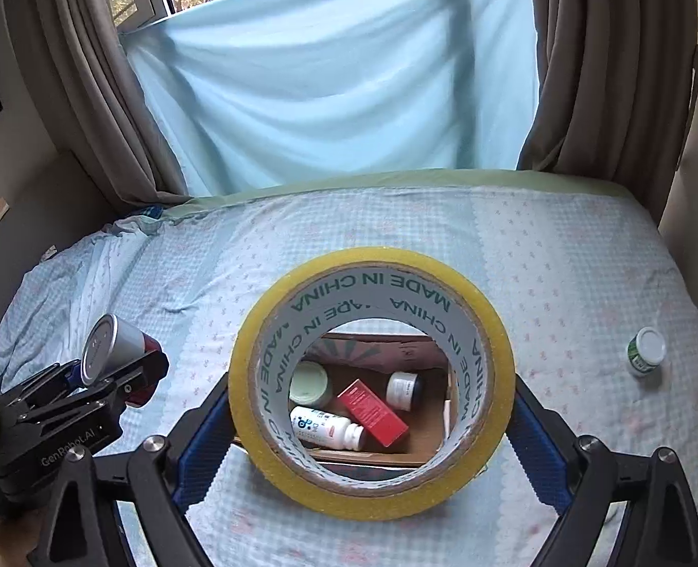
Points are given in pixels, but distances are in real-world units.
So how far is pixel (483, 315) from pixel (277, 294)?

6.9 cm

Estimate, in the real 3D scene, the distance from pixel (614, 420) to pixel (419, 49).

93.8 cm

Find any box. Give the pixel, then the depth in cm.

(423, 444), 38.4 cm

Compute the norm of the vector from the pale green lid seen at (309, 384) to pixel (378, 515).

38.7 cm

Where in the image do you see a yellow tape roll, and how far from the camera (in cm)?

(266, 344), 10.2 cm

